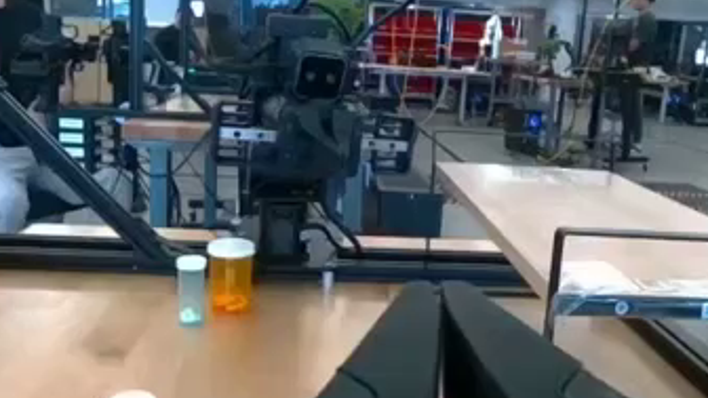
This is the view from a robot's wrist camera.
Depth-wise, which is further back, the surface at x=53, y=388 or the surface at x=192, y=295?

The surface at x=192, y=295 is more distant.

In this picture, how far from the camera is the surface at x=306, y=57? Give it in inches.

24 inches or so.

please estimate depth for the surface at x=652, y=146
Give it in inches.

Depth: 166 inches.

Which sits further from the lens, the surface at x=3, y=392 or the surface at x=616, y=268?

The surface at x=3, y=392, by depth.

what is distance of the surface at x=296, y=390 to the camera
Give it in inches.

Maybe 21 inches.

